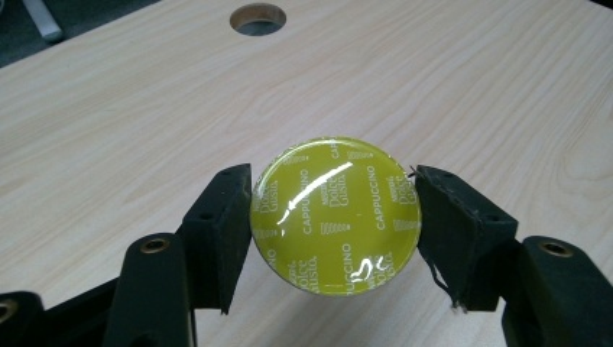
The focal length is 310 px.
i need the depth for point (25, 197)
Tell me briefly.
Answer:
Depth: 18.1 centimetres.
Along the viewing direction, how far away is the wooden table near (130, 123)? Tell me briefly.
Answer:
About 21.2 centimetres from the camera.
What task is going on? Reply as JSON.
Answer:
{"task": "gripping a coffee capsule over a table"}
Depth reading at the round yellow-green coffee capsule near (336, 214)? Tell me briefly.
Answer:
Approximately 8.2 centimetres.
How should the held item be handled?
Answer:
Gently, without crushing or piercing it
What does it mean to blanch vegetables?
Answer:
Boil briefly, then cool in ice water
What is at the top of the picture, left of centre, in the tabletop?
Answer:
A round hole
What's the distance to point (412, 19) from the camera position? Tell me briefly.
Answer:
I'd estimate 28.0 centimetres.
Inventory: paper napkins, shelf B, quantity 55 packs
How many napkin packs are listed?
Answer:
The inventory lists 55 packs of paper napkins.
